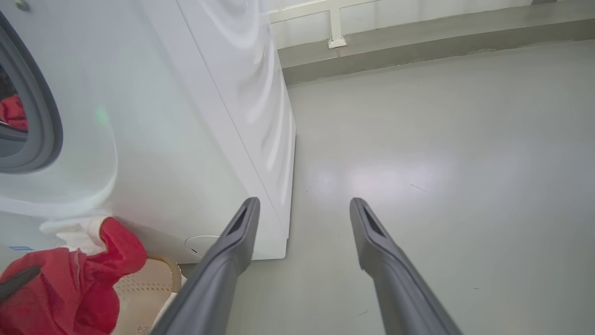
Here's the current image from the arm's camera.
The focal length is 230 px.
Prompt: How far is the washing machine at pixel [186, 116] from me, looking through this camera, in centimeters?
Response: 19.4 cm

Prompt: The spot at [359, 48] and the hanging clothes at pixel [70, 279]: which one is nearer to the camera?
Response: The hanging clothes at pixel [70, 279]

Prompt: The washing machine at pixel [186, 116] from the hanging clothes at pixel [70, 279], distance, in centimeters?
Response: 26.1 cm

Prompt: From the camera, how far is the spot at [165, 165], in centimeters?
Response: 23.9 cm

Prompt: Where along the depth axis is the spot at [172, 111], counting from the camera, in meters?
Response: 0.191 m

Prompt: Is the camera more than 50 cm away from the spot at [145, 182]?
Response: Nope

